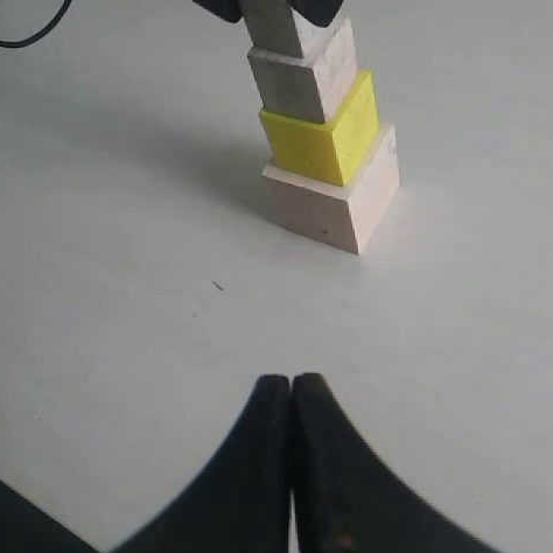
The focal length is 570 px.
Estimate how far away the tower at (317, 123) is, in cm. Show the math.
Real size ≈ 8.7 cm
Edges: (265, 131), (378, 115)
Size in pixels = √((378 - 265)² + (131 - 115)²) = 114 px
Depth = focal length · real size / size in pixels = 570 · 8.7 / 114 = 43.5 cm
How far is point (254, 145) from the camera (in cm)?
58.5
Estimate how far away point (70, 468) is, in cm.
45.1
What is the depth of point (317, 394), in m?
0.105
